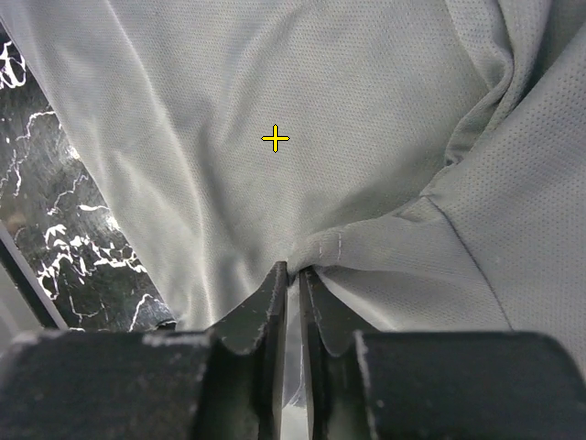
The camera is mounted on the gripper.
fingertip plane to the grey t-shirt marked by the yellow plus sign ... 6 cm.
